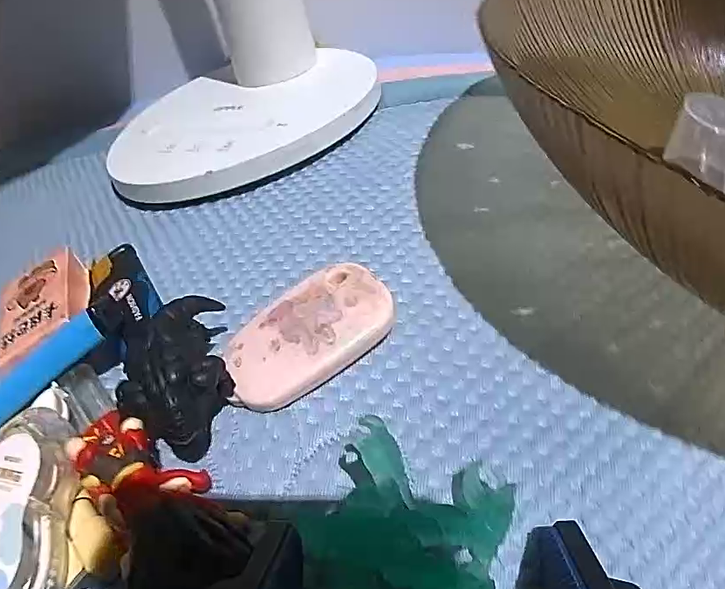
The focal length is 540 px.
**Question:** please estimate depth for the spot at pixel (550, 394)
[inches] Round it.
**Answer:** 6 in

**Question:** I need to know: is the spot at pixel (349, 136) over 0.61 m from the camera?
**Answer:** No

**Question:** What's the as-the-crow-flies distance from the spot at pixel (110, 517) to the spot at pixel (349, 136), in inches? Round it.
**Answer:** 8 in

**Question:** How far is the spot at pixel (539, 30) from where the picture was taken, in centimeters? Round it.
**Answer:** 20 cm

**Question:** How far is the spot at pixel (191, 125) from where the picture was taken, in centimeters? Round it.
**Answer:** 27 cm

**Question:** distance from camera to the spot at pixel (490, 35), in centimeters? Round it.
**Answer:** 15 cm

